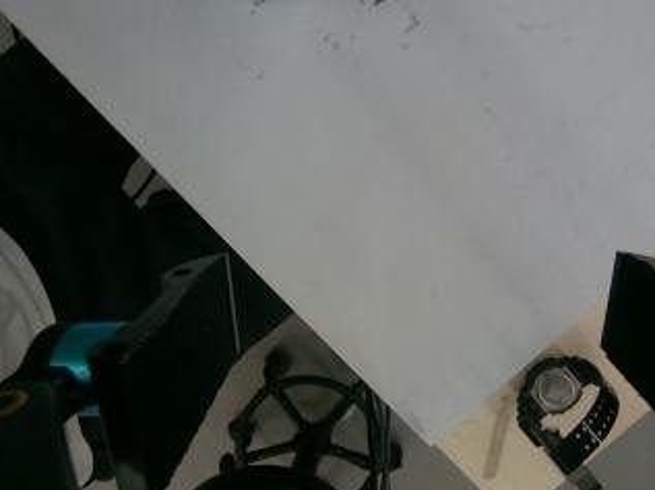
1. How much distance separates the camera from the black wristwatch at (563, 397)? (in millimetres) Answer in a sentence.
In camera coordinates, the black wristwatch at (563, 397) has a depth of 398mm.
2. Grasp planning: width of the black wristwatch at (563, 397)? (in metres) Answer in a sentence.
To grasp the black wristwatch at (563, 397), the gripper must open about 0.084m.
